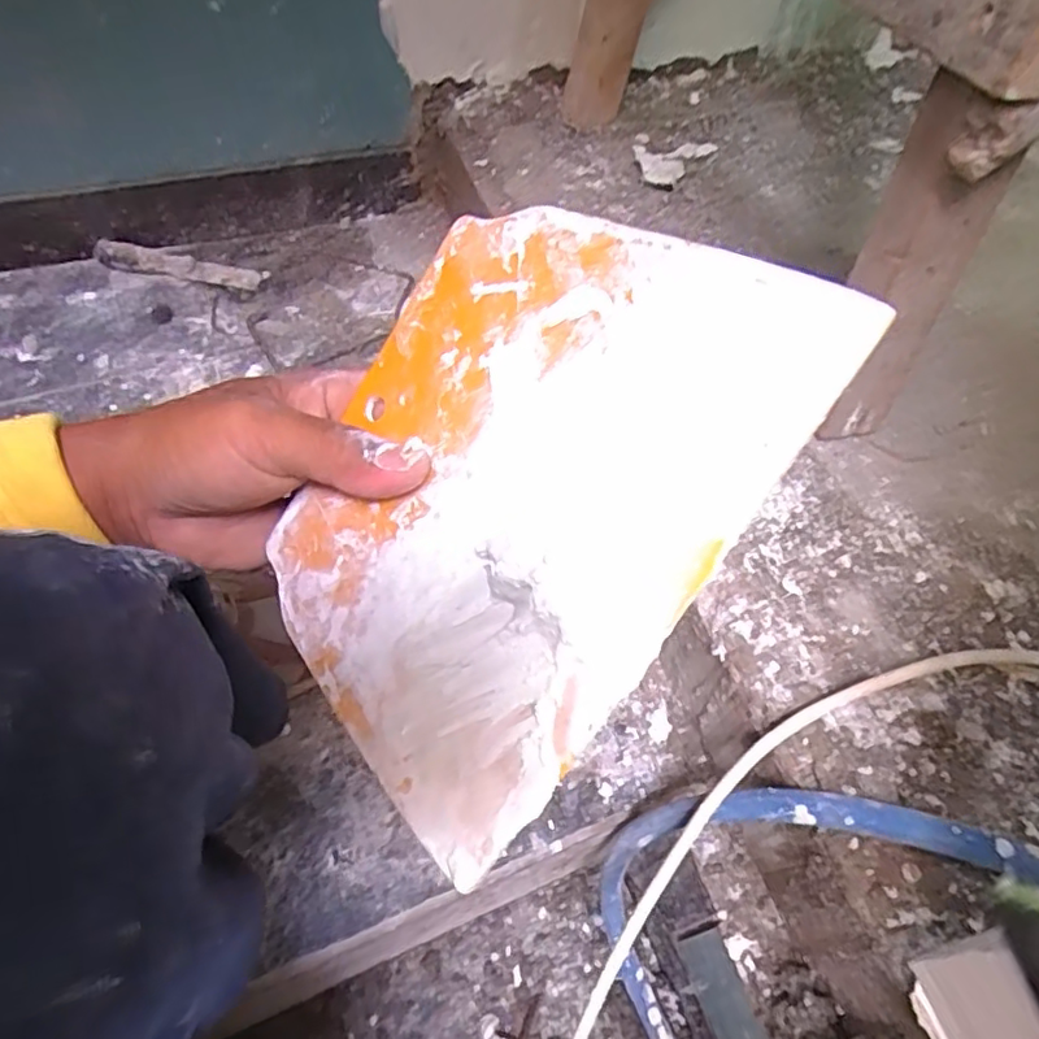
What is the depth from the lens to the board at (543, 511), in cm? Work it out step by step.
Edges: (859, 291), (446, 876)
True span across the view ≈ 24.0 cm
Span in the image = √((859 - 446)² + (876 - 291)²) = 716 px
Focal length ≈ 730 px
Distance = focal length × true span / span in the image = 730 × 24.0 / 716 = 24.5 cm
